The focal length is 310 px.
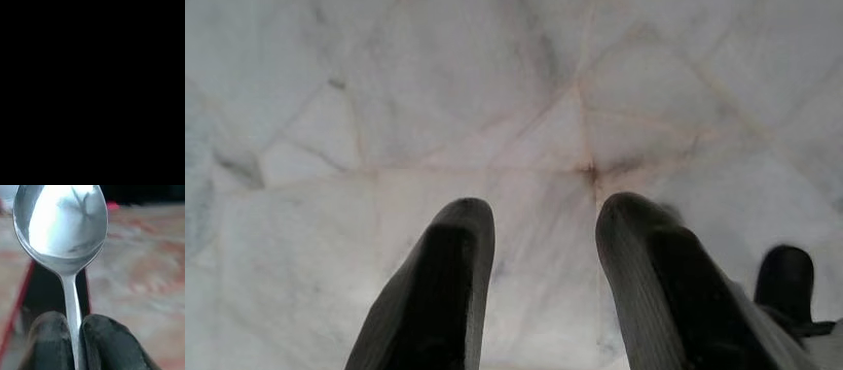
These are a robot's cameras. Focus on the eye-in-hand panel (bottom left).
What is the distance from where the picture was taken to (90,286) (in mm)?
459

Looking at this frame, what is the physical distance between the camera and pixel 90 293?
0.441 metres

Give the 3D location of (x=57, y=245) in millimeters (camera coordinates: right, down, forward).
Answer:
(-14, -13, 125)

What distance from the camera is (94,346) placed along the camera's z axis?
0.255ft

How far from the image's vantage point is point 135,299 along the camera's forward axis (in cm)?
42.4

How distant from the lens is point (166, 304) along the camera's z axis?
41.0cm

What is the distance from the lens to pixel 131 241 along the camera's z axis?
652 millimetres

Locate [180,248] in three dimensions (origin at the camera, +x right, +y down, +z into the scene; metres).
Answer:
(0.159, -0.053, 0.611)

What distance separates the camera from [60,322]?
3.27 inches

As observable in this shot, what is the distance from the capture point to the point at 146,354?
0.242 ft

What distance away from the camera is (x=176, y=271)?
1.672 ft

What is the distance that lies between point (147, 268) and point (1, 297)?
9.48 inches

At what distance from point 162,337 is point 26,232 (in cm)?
25.7

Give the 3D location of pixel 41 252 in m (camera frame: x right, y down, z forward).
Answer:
(-0.021, -0.010, 0.125)
